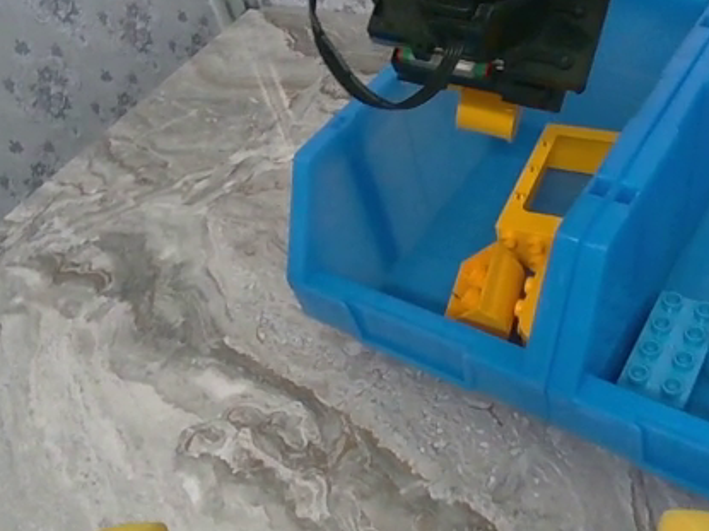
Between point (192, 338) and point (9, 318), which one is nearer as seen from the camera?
point (192, 338)

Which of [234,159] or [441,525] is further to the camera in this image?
[234,159]

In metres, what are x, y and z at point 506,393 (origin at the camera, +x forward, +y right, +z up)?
(0.304, 0.071, -0.060)

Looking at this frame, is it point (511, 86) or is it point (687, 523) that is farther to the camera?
point (511, 86)

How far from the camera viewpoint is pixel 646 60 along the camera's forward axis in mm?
386

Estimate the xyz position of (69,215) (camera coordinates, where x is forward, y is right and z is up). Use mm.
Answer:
(554, -227, 39)

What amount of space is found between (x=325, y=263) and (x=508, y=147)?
7.04 inches

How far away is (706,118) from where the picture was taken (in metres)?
0.314

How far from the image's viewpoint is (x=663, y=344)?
0.311 meters

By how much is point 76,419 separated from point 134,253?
5.42 inches

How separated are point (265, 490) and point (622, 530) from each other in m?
0.174

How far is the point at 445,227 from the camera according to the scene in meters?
0.430

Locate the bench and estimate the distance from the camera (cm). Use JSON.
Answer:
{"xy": [113, 313], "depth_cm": 46.2}

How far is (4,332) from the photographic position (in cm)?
47.7

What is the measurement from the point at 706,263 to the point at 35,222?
19.61 inches

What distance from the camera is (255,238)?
18.83 inches

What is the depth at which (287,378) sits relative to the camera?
15.20 inches

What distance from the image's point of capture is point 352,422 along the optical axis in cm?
35.5
